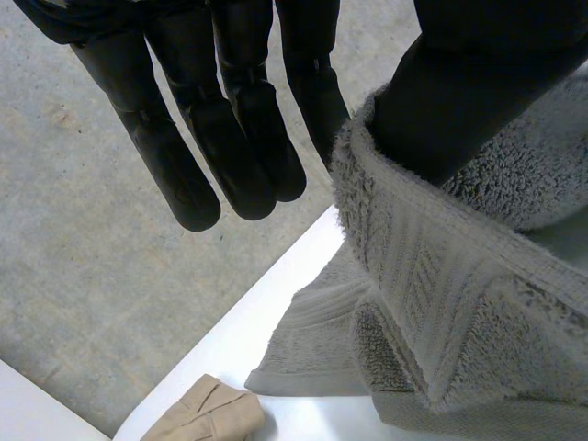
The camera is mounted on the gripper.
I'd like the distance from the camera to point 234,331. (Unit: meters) I'd say 0.525 metres.
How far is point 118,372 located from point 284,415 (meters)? Looks like 0.430 metres.
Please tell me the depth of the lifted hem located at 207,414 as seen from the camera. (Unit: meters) It's 0.253 metres away.
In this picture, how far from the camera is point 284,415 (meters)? That's 0.281 metres.
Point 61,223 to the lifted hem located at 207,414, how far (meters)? Approximately 0.450 metres.
